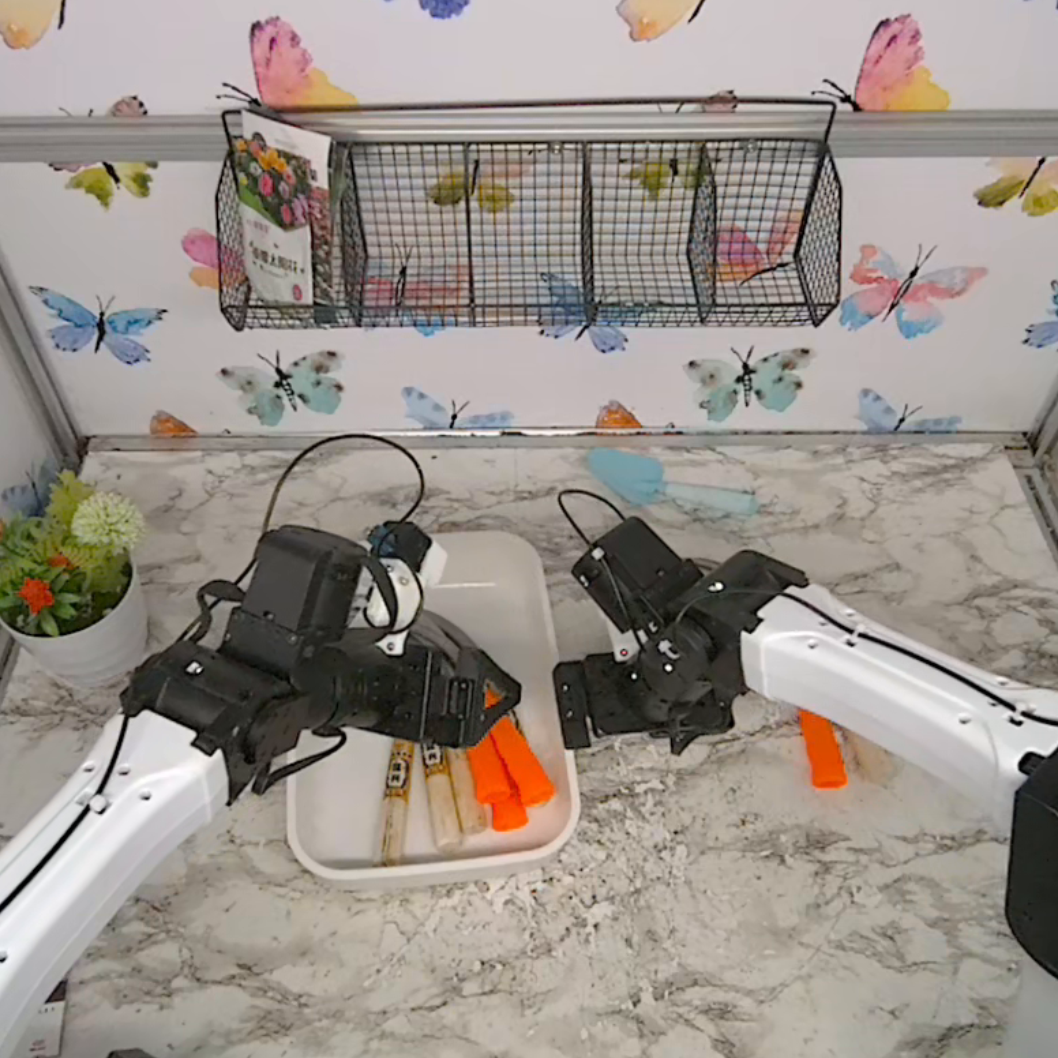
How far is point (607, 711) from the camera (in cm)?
78.5
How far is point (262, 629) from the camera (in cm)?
60.4
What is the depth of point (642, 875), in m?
0.902
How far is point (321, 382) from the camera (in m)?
1.225
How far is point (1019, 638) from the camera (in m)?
1.059
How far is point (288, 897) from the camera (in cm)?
88.9
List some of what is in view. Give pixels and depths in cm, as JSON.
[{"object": "potted artificial flower plant", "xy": [63, 588], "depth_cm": 91.6}]
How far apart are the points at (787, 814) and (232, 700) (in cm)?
57.8
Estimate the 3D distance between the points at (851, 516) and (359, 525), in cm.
55.5
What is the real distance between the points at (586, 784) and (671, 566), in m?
0.330
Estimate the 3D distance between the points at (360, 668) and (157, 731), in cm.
16.0
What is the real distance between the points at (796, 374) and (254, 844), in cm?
79.9
